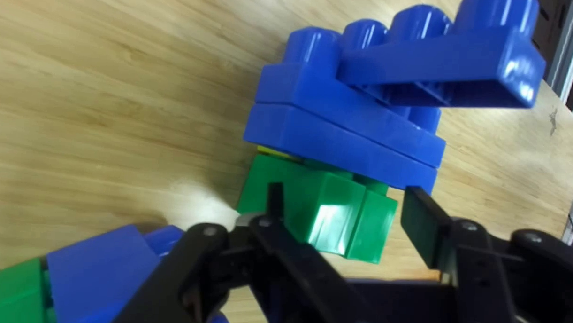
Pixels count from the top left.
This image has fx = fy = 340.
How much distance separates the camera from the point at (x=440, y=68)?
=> 12.3 centimetres
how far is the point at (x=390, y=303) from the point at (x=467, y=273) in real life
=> 2.3 centimetres
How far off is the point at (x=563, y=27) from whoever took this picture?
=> 80.2 centimetres
